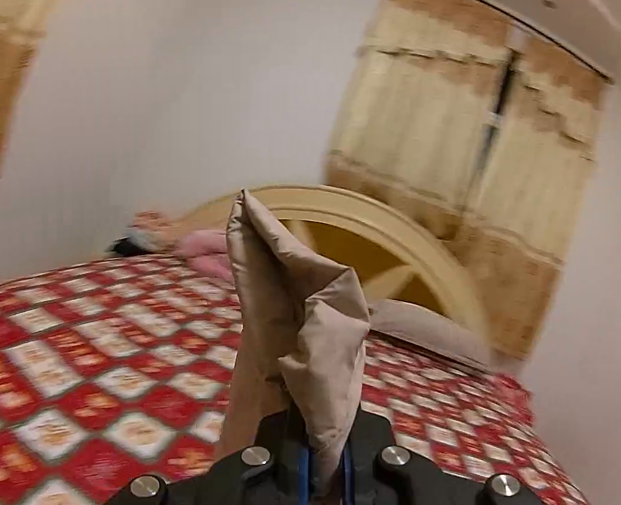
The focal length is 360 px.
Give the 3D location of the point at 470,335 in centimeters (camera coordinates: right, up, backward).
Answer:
(69.7, -35.0, -145.1)

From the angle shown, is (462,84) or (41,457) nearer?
(41,457)

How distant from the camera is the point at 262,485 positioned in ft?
0.222

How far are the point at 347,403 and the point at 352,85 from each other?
191.6 cm

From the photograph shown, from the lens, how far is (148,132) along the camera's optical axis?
190.4cm

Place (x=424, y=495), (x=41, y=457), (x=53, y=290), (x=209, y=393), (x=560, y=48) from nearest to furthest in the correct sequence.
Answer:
(x=424, y=495) < (x=41, y=457) < (x=209, y=393) < (x=53, y=290) < (x=560, y=48)

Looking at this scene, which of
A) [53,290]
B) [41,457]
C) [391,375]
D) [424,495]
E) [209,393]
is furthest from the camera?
[391,375]

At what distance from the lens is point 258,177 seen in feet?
6.056

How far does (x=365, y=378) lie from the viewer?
0.933m

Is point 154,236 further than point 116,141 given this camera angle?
No

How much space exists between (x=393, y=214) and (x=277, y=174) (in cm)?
62.0

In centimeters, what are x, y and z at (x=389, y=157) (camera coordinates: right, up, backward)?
(39.7, 48.8, -177.9)

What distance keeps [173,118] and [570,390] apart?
2.839m

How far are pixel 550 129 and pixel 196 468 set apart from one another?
2180 millimetres

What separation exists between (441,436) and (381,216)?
116.8 cm

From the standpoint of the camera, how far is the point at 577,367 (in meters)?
1.651

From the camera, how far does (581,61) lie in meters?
1.573

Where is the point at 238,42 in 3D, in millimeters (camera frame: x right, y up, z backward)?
(-415, 1227, -1829)

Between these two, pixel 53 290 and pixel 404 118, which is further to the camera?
pixel 404 118

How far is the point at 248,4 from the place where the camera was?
5.953 ft

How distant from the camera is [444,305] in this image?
5.610ft

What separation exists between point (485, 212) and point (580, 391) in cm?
123.1

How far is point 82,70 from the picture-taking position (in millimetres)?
1305
